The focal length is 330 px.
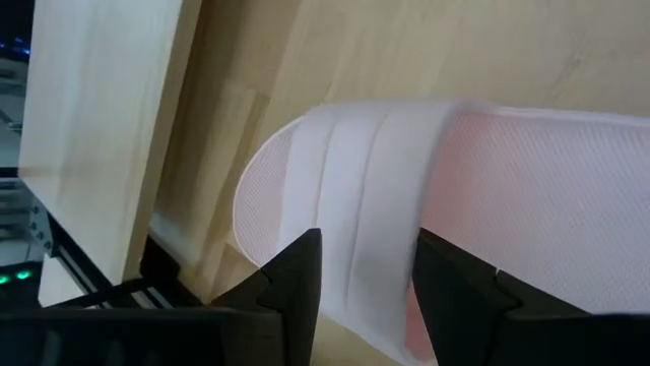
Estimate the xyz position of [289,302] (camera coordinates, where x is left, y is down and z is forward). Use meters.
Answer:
(0.007, 0.023, 0.065)

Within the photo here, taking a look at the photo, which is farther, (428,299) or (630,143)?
(630,143)

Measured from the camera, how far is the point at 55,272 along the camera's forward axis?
312 millimetres

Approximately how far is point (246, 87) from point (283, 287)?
6.54 inches

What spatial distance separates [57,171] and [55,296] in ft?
0.492

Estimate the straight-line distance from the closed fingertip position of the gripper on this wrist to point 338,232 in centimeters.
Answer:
1.0

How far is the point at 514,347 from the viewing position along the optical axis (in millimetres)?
56

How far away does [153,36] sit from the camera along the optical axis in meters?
0.188

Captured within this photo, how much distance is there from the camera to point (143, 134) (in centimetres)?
20.3

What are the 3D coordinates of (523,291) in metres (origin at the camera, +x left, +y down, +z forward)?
(-0.039, 0.021, 0.064)

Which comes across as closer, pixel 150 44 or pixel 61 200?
pixel 150 44

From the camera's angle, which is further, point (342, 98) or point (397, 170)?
point (342, 98)

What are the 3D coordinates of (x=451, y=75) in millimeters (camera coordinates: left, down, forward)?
(-55, -49, 145)

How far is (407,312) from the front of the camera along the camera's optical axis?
4.18 inches

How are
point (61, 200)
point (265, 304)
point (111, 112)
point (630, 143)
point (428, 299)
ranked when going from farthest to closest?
point (61, 200)
point (111, 112)
point (630, 143)
point (428, 299)
point (265, 304)

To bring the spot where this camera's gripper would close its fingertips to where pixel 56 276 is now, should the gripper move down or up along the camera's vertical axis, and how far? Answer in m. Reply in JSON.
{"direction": "down", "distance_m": 0.067}

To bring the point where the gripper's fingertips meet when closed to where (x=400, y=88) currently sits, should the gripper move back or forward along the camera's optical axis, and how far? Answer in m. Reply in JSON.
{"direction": "forward", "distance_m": 0.048}

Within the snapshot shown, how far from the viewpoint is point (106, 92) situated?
0.215m

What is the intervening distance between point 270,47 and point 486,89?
0.406ft

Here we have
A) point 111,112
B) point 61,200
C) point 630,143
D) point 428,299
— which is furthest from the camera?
point 61,200

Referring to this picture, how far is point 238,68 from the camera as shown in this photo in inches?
8.24

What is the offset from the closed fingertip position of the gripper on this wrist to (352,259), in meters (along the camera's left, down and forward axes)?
(0.002, 0.006, 0.003)

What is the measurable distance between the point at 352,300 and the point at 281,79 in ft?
0.439

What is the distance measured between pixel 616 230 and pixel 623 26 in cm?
7.2

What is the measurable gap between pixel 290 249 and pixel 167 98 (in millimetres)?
163

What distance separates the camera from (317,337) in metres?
0.187

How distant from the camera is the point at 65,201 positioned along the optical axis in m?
0.249
